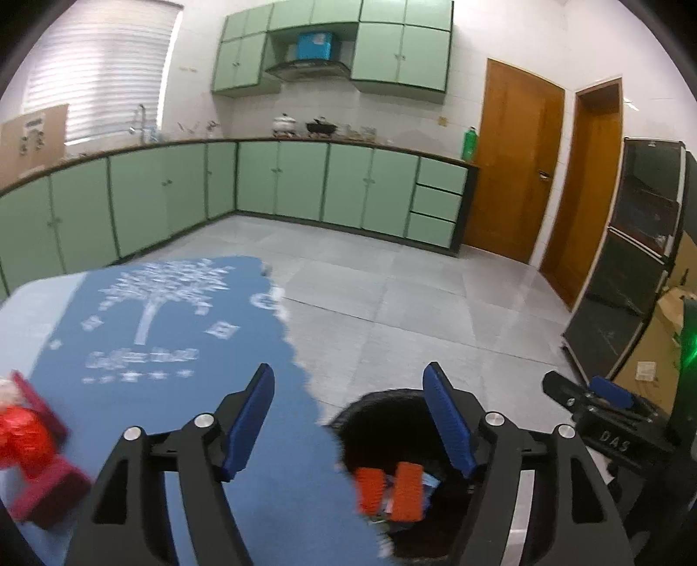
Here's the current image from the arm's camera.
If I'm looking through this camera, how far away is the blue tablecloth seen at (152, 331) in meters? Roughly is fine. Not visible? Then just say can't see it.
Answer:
0.2m.
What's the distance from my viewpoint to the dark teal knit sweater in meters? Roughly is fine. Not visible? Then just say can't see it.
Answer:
can't see it
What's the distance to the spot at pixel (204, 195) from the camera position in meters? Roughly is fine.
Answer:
1.9m.
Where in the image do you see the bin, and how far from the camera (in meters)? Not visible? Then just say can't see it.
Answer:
(384, 404), 0.4m
